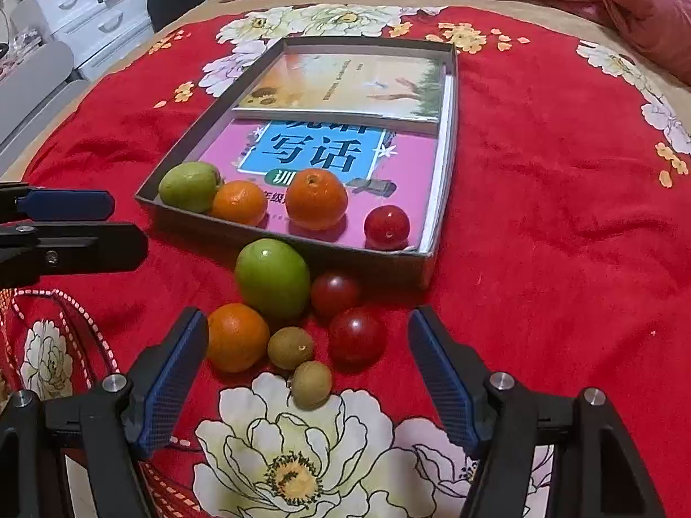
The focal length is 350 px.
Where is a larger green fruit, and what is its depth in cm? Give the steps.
Position in the image: (273, 279)
Opposite edges: (235, 268), (310, 288)
Apparent size = √((310 − 235)² + (288 − 268)²) = 78 px
True size ≈ 4.4 cm
Distance = focal length × true size ÷ apparent size = 350 × 4.4 ÷ 78 = 19.7 cm
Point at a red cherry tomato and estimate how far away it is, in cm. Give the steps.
Position in the image: (387, 228)
Opposite edges: (363, 227), (410, 227)
Apparent size = 410 − 363 = 47 px
True size ≈ 2.9 cm
Distance = focal length × true size ÷ apparent size = 350 × 2.9 ÷ 47 = 21.6 cm
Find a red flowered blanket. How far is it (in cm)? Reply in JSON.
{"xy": [569, 221], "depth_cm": 20.4}
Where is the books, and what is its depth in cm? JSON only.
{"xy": [349, 96], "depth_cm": 32.8}
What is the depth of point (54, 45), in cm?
91.9
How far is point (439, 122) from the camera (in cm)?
28.0
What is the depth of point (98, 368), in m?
0.199
